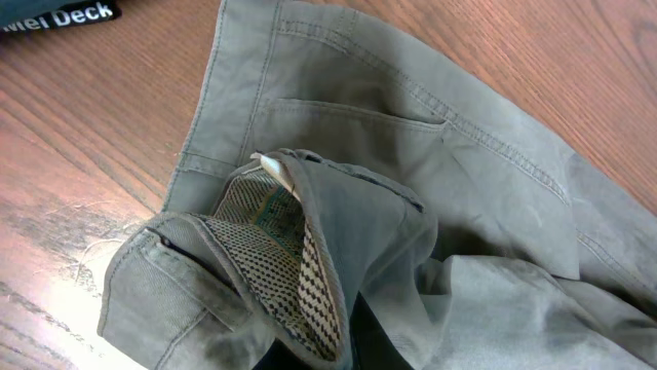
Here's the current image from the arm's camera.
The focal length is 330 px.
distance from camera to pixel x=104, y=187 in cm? Roughly 20.2 cm
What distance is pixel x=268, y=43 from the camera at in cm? Roughly 24.0 cm
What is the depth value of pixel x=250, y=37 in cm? Roughly 23.5 cm
